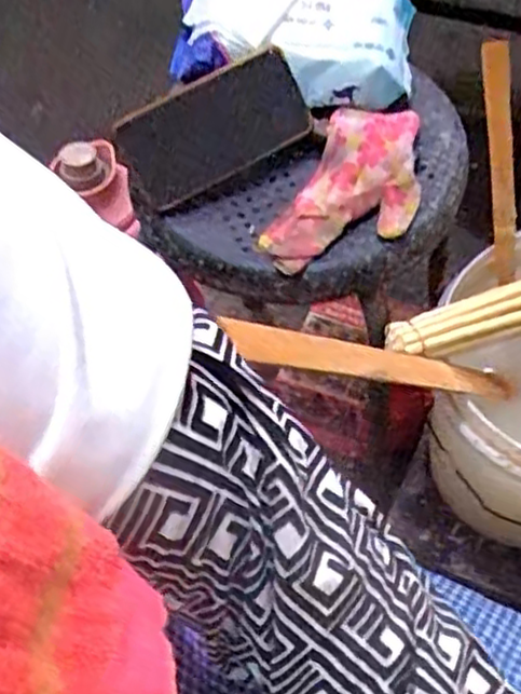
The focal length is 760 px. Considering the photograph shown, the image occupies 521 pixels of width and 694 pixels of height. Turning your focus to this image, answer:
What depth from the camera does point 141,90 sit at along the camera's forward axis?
2.418ft

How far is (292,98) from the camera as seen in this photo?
684 mm

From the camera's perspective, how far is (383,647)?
0.262 m

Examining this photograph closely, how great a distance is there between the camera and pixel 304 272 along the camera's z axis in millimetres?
607

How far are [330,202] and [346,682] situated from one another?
1.514ft

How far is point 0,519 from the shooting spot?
17.7cm

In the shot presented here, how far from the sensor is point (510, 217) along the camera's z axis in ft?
2.321

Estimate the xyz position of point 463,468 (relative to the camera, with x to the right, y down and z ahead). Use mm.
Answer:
(194, 116, 706)

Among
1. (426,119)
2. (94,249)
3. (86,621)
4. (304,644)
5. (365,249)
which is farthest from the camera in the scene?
(426,119)

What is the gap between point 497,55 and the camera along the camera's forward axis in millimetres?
664

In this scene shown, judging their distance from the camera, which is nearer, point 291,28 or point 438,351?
point 438,351

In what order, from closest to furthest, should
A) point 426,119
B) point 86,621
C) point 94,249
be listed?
1. point 86,621
2. point 94,249
3. point 426,119

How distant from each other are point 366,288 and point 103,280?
404 millimetres

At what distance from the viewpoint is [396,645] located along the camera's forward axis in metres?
0.263

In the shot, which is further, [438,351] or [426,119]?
[426,119]

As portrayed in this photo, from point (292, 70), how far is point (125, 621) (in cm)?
57.4

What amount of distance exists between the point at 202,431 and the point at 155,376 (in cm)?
2.6

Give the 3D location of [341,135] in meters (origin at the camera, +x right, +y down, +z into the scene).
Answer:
(0.071, -0.180, 0.673)

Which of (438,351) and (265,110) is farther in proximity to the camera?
(265,110)

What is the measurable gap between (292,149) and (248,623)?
505 mm

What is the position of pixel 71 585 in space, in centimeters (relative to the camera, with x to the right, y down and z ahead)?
(-4.8, 6.1, 19.1)

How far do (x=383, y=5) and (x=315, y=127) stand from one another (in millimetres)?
120

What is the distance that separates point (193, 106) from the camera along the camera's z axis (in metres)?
0.716
